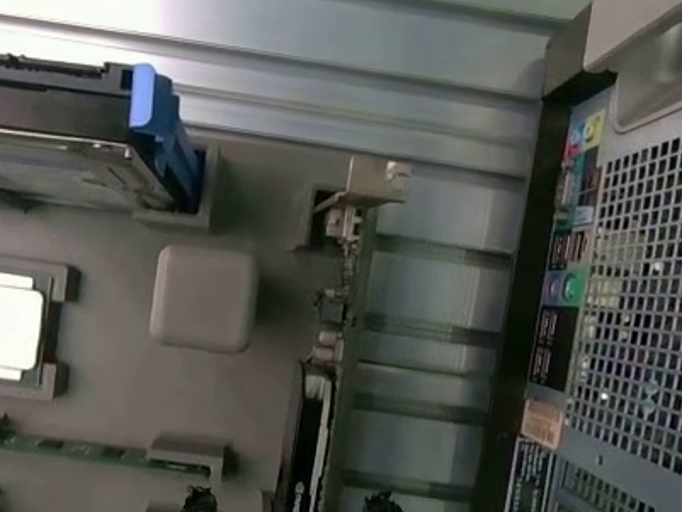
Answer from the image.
Q1. What is the depth value of the gpu at (305, 465)?
A: 0.661 metres B: 1.073 metres C: 0.251 metres D: 0.407 metres
A1. C

Q2. What is the depth value of the blue-white label at (22, 152)?
A: 0.407 metres B: 0.089 metres C: 0.190 metres
A2. C

Q3. What is the depth value of the narrow green memory stick at (67, 446)?
A: 0.298 metres B: 0.594 metres
A3. A

Q4. What is the depth value of point (376, 489)?
A: 0.333 metres B: 0.477 metres C: 0.684 metres
A4. A

Q5. What is the depth value of point (165, 43)?
A: 0.165 metres B: 0.674 metres C: 0.333 metres D: 0.082 metres
A5. C

Q6. What is the depth value of the grey moulded parts tray at (99, 237)?
A: 0.150 metres B: 0.315 metres
A6. B

